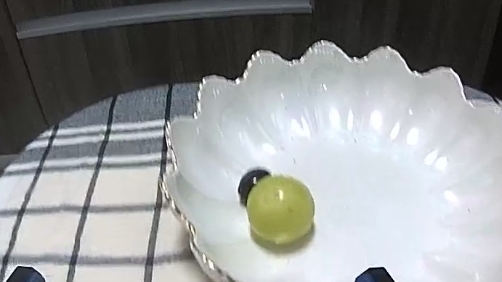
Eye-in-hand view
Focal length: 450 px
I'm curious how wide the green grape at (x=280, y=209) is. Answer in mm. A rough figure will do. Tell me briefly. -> Approximately 48 mm.
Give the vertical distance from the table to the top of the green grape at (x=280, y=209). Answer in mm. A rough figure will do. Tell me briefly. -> It reaches 50 mm.
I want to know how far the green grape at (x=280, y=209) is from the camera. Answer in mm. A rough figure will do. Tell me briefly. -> Depth: 306 mm.
